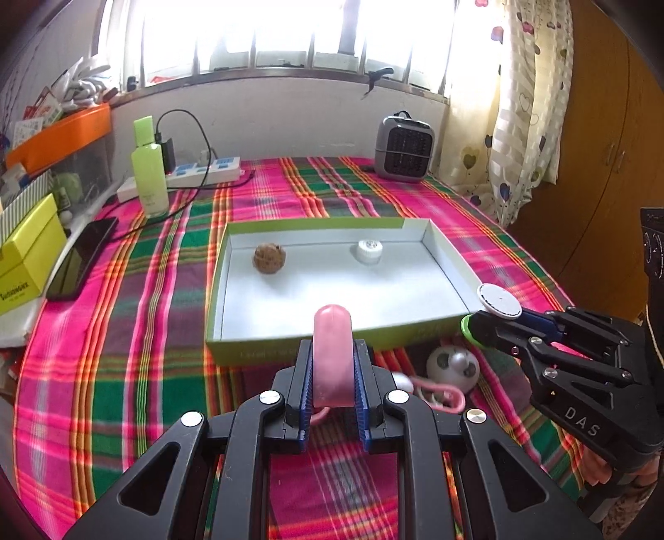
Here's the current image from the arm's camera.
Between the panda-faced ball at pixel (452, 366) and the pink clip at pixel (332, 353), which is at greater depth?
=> panda-faced ball
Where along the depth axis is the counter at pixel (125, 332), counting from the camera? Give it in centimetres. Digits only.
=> 17.5
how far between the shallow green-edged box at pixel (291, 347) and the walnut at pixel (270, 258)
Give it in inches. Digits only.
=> 3.9
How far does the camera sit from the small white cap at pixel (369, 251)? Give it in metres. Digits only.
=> 0.260
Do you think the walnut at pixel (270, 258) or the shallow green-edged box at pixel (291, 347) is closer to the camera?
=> shallow green-edged box
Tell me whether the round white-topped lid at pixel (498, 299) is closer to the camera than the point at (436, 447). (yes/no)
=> No.
